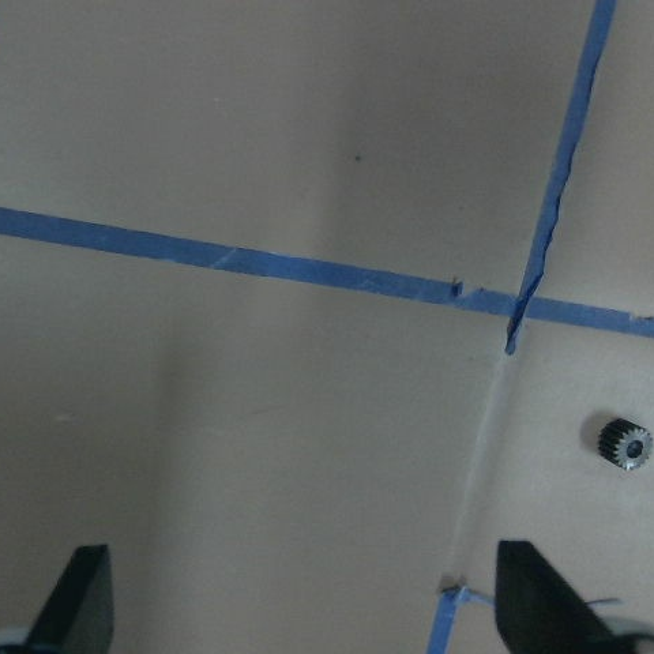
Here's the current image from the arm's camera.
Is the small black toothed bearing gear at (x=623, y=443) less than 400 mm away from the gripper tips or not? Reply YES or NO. YES.
